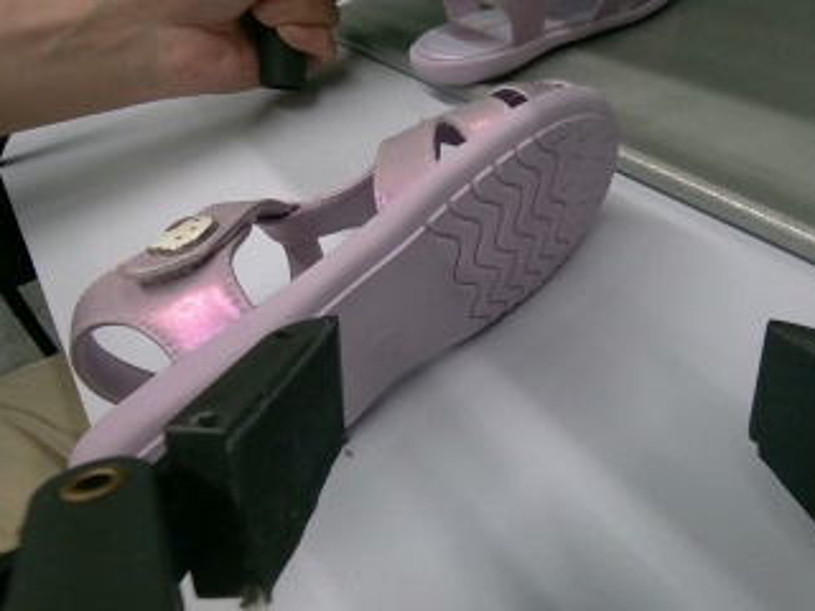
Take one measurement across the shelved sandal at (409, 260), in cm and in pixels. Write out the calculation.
Real size ≈ 16.6 cm
Edge pixels: (95, 391), (610, 177)
Size in the image = sqrt((610 - 95)^2 + (391 - 177)^2) = 558 px
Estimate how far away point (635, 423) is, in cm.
15.6
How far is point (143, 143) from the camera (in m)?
0.32
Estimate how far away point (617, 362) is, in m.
0.17
